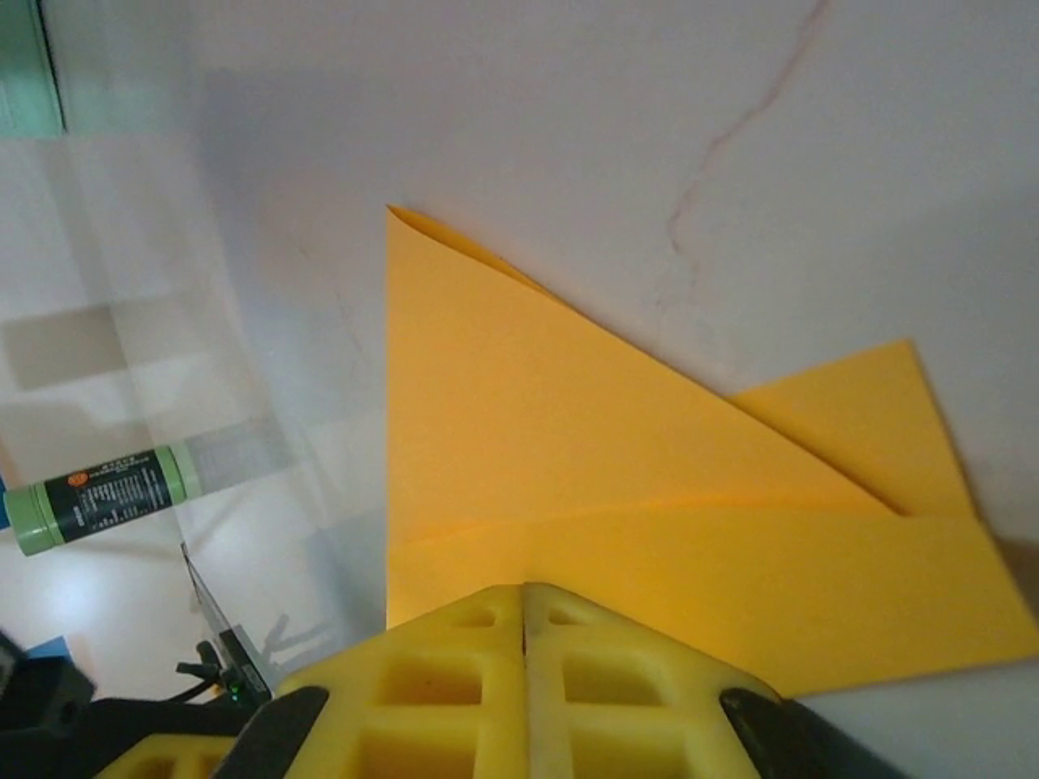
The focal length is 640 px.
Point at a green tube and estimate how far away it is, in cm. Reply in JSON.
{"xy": [52, 512], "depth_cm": 44.5}
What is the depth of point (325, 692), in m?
0.063
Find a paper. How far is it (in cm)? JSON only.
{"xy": [817, 601], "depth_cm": 5.6}
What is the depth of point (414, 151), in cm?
9.0
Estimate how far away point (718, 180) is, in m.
0.053
